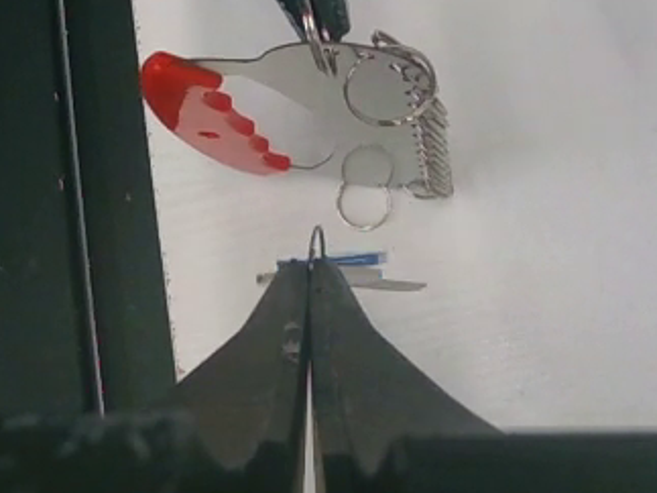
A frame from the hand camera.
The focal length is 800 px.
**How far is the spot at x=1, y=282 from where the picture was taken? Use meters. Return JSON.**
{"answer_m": 0.328}

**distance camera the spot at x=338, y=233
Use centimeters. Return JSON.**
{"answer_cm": 32.5}

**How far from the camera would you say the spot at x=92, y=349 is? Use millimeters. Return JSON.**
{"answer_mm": 326}

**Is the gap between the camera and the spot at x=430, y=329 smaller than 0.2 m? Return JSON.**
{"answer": false}

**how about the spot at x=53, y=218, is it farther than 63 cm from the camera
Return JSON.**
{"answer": false}

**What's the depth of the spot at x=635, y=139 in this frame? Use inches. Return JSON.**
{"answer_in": 12.7}

